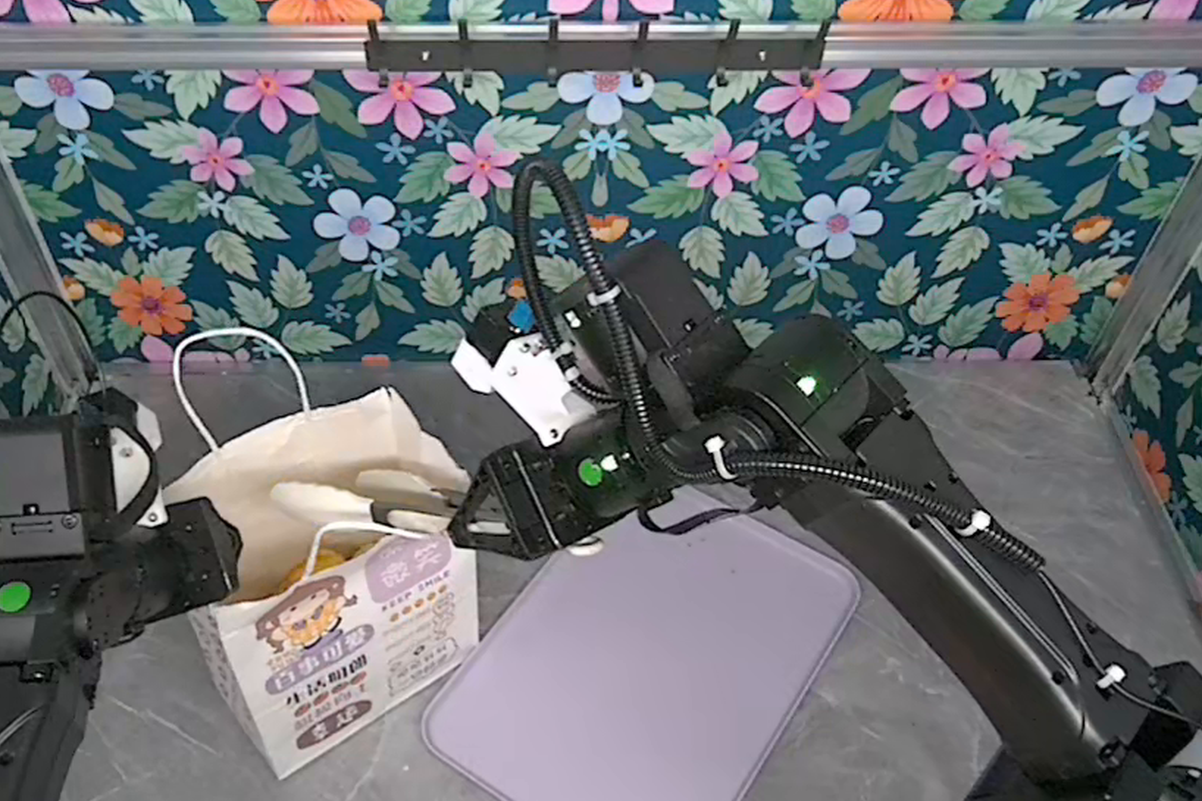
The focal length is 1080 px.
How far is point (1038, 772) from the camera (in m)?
0.502
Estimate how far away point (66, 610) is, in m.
0.504
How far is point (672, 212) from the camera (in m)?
1.117
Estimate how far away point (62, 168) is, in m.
1.069
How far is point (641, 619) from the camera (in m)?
1.014
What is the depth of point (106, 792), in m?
0.927
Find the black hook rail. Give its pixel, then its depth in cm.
(466, 53), 93.6 cm
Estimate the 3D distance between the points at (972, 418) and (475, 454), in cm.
54.7
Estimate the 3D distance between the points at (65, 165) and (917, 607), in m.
0.931
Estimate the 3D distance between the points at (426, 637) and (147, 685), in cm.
28.6
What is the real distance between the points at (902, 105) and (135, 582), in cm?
81.5
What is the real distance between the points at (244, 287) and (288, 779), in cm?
54.9
